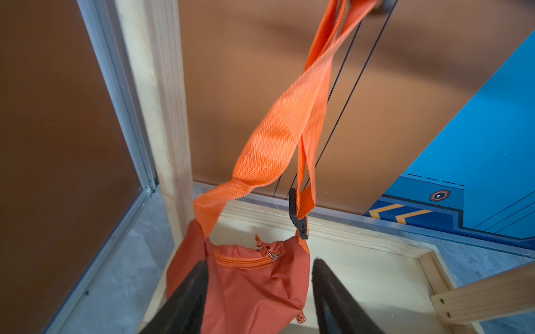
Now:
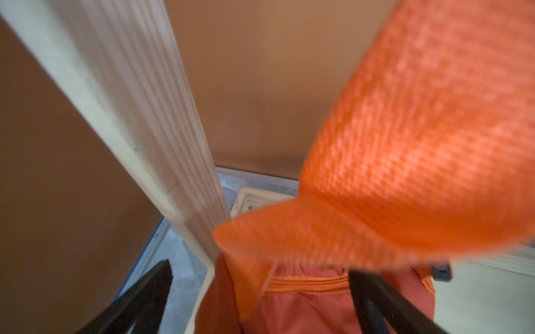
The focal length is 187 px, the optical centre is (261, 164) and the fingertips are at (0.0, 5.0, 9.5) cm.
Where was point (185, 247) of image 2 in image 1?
[146, 242]
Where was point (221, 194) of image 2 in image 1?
[193, 191]
